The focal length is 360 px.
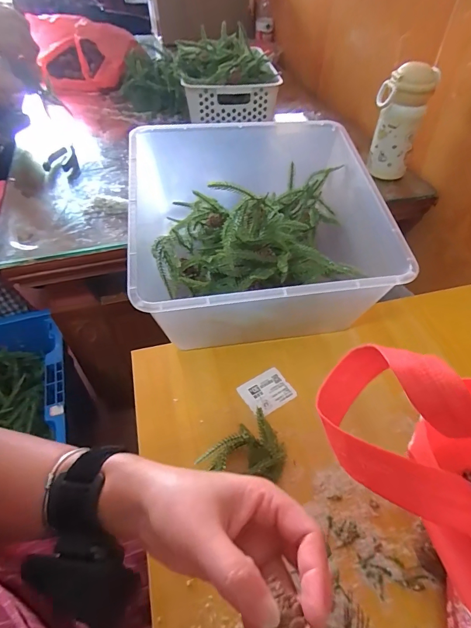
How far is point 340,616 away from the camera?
285mm

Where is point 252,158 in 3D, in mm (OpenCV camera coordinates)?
(28, -242, 559)

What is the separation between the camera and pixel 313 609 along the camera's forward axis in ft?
0.541

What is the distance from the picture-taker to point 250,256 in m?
0.441

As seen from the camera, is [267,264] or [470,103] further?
[470,103]

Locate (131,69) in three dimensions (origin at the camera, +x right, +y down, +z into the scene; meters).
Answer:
(-0.280, -0.664, 0.996)

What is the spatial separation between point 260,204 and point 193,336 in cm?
18.7

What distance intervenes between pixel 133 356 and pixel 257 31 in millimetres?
1485

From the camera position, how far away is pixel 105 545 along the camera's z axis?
0.231 meters

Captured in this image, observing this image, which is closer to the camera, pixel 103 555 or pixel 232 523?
pixel 232 523

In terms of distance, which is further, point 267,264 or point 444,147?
point 444,147

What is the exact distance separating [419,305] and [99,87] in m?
1.062

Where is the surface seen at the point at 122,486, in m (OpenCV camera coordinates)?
(-0.071, 0.109, 0.226)

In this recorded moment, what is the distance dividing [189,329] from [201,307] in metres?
0.069

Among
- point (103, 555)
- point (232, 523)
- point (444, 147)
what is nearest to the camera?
point (232, 523)

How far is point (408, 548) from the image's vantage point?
317 mm

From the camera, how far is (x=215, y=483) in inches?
8.44

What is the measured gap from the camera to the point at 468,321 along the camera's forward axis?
532mm

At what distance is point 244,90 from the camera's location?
755mm

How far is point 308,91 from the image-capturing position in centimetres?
119.2

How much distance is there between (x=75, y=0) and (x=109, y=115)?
50.02 inches

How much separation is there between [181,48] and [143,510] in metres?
0.951

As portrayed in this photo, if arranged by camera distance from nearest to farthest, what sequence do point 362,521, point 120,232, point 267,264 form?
point 362,521 < point 267,264 < point 120,232
